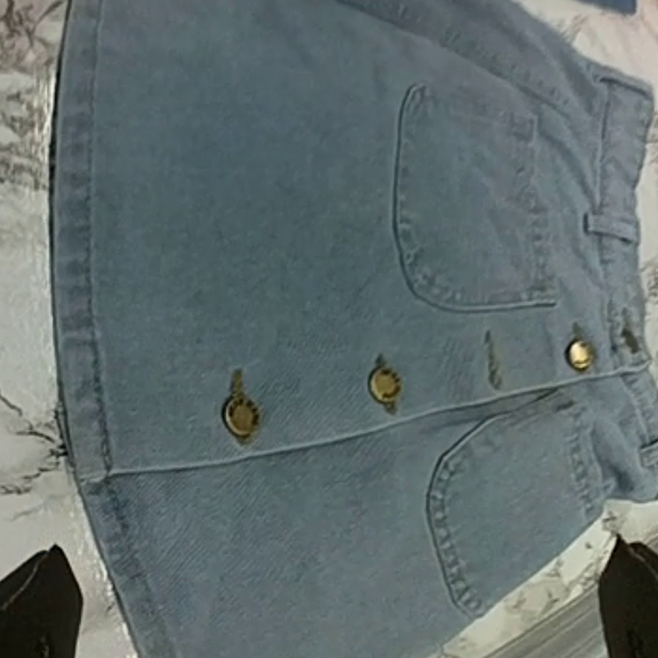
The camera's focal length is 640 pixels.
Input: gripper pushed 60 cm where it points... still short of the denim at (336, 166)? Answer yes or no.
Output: no
